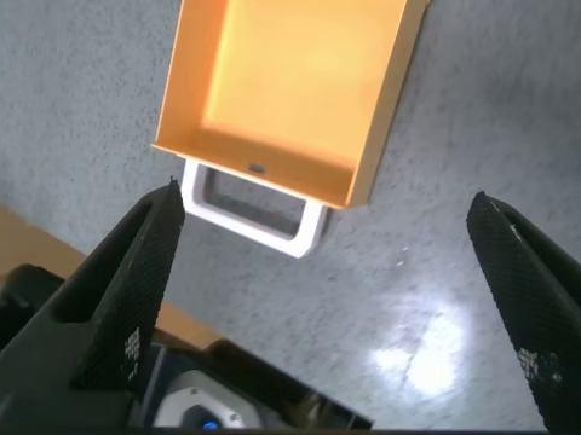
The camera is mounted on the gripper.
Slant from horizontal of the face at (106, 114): 0°
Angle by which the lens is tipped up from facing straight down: 26°
